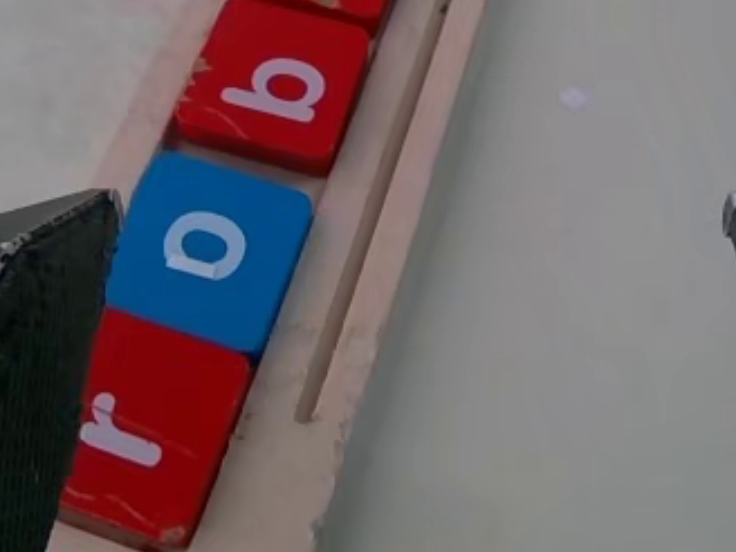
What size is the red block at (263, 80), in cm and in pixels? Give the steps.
Physical size: about 3.2 cm
Endpoints: (198, 62), (354, 106)
Size in the image = sqrt((354 - 198)^2 + (106 - 62)^2) = 162 px
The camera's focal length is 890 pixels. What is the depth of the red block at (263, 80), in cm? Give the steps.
Distance = focal length * physical size / size in the image = 890 * 3.2 / 162 = 17.6 cm
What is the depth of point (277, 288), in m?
0.15
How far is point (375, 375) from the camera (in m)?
0.16
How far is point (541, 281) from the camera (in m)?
0.17
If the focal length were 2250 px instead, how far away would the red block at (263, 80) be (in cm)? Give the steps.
Distance = focal length * physical size / size in the image = 2250 * 3.2 / 162 = 44.4 cm
